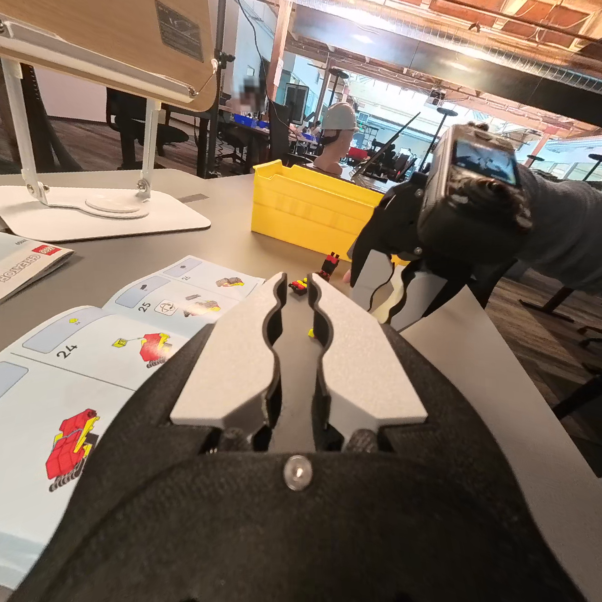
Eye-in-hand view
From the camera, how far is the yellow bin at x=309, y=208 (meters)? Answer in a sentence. From the lens, the yellow bin at x=309, y=208 is about 0.407 meters away.
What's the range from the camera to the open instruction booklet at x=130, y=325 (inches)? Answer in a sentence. Relative to the camera, the open instruction booklet at x=130, y=325 sits at a depth of 7.2 inches.
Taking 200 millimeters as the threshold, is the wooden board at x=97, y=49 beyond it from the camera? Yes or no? yes
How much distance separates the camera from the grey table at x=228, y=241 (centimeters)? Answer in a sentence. From where the picture was taken, the grey table at x=228, y=241 is about 38.8 centimeters away.
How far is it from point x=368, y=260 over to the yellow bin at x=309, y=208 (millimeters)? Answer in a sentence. Between point x=368, y=260 and the yellow bin at x=309, y=208, the distance is 225 millimeters.
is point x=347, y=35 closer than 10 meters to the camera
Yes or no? yes
